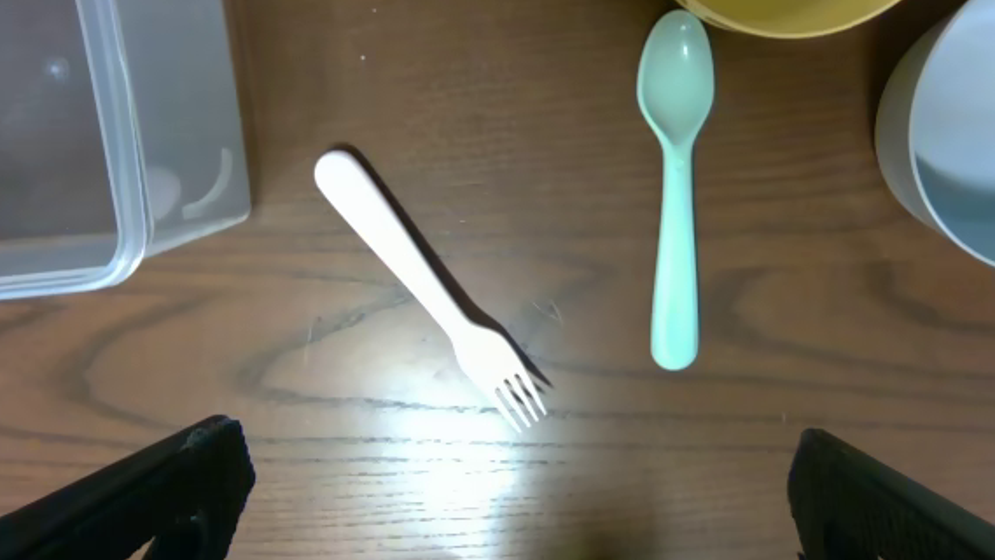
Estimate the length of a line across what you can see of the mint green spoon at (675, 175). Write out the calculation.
Real size ~ 16.1 cm
Edge pixels: (675, 11), (675, 370)
Apparent size = 370 - 11 = 359 px
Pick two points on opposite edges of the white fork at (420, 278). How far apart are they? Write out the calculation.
Real size ~ 16.4 cm
Edge pixels: (320, 157), (537, 419)
Apparent size = sqrt((537 - 320)**2 + (419 - 157)**2) = 340 px
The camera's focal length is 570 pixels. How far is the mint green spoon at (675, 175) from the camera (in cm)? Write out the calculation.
Depth = focal length * real size / apparent size = 570 * 16.1 / 359 = 25.6 cm
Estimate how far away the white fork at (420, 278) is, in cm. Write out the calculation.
Depth = focal length * real size / apparent size = 570 * 16.4 / 340 = 27.5 cm
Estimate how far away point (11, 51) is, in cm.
26.5
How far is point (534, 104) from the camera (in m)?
0.258
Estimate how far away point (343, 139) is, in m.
0.266
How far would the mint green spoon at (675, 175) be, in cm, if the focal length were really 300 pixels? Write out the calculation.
Depth = focal length * real size / apparent size = 300 * 16.1 / 359 = 13.5 cm
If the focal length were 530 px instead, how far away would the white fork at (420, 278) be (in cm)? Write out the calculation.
Depth = focal length * real size / apparent size = 530 * 16.4 / 340 = 25.6 cm
